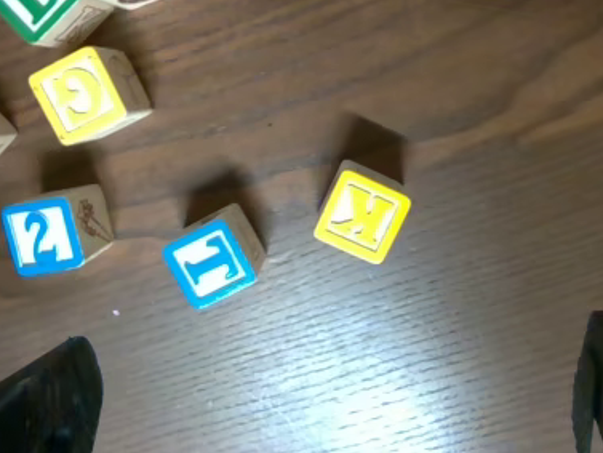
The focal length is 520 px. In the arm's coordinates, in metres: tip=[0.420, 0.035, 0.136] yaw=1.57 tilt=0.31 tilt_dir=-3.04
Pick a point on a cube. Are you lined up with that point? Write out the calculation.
Cube: at (365, 210)
Going straight down, the gripper lands at: (337, 236)
Gap right in the image ≈ 0.011 m
Gap up in the image ≈ 0.010 m
Image right, in the arm's axes = (cos(yaw), sin(yaw)) = (cos(1.57), sin(1.57)) = (0.001, 1.000)
Image up, in the arm's axes = (-sin(yaw), cos(yaw)) = (-1.000, 0.001)
Move = gap right * image right + gap up * image up = 0.011 * (0.001, 1.000) + 0.010 * (-1.000, 0.001) = (-0.010, 0.011) m
New position = tip + move = (0.420, 0.035) + (-0.010, 0.011) = (0.410, 0.046) m
Length of the move = sqrt((-0.010)^2 + 0.011^2) = 0.015 m
Lined up (within 0.02 m)? 0.015 < 0.02, so yes
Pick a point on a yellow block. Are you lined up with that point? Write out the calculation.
Yellow block: at (83, 88)
Going straight down, the gripper lands at: (337, 236)
Gap right in the image ≈ -0.098 m
Gap up in the image ≈ 0.058 m
Image right, in the arm's axes = (cos(yaw), sin(yaw)) = (cos(1.57), sin(1.57)) = (0.001, 1.000)
Image up, in the arm's axes = (-sin(yaw), cos(yaw)) = (-1.000, 0.001)
Move = gap right * image right + gap up * image up = -0.098 * (0.001, 1.000) + 0.058 * (-1.000, 0.001) = (-0.058, -0.098) m
New position = tip + move = (0.420, 0.035) + (-0.058, -0.098) = (0.362, -0.063) m
Length of the move = sqrt((-0.058)^2 + (-0.098)^2) = 0.114 m
Lined up (within 0.02 m)? 0.114 >= 0.02, so no
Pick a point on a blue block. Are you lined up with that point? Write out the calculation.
Blue block: at (40, 231)
Going straight down, the gripper lands at: (337, 236)
Gap right in the image ≈ -0.121 m
Gap up in the image ≈ 0.001 m
Image right, in the arm's axes = (cos(yaw), sin(yaw)) = (cos(1.57), sin(1.57)) = (0.001, 1.000)
Image up, in the arm's axes = (-sin(yaw), cos(yaw)) = (-1.000, 0.001)
Move = gap right * image right + gap up * image up = -0.121 * (0.001, 1.000) + 0.001 * (-1.000, 0.001) = (-0.001, -0.121) m
New position = tip + move = (0.420, 0.035) + (-0.001, -0.121) = (0.419, -0.086) m
Length of the move = sqrt((-0.001)^2 + (-0.121)^2) = 0.121 m
Lined up (within 0.02 m)? 0.121 >= 0.02, so no
